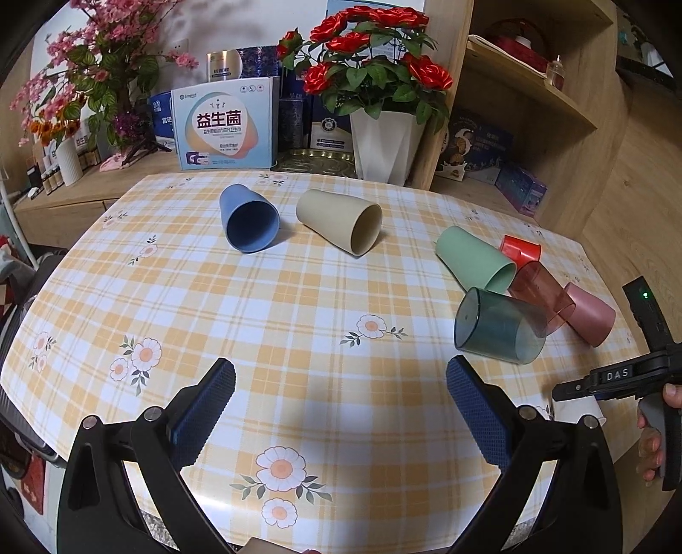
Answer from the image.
Q1. What is the depth value of the spot at pixel x=192, y=347, in mm? Tell me briefly.
A1. 221 millimetres, roughly.

Q2. How much further away from here is the spot at pixel x=157, y=111 than the spot at pixel x=423, y=228, in mm? Answer in a sentence.
A2. It's 172 millimetres farther away.

Q3. Tell me the distance from the viewpoint to the spot at pixel x=212, y=339. I need it in mm. Answer in a sentence.
A3. It's roughly 231 millimetres from the lens.

Q4. What's the camera depth reading for the spot at pixel x=401, y=98, in mm? Answer in a sentence.
A4. Its depth is about 348 millimetres.

Q5. Can you tell me whether the spot at pixel x=337, y=370 or the spot at pixel x=313, y=191 is closer to the camera? Tell me briefly.
A5. The spot at pixel x=337, y=370, by the look of it.

